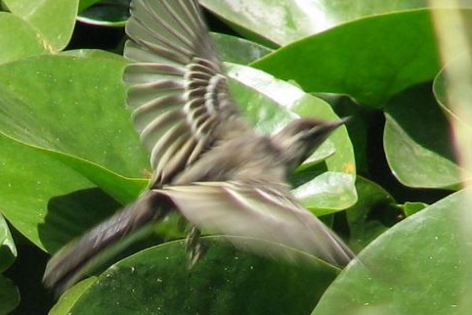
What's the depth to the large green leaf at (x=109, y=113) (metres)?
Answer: 0.686 metres
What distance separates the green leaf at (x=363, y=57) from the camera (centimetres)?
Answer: 70.3 centimetres
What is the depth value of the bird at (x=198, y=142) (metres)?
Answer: 0.676 metres
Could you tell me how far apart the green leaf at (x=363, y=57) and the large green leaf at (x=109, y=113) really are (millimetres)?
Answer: 95 millimetres
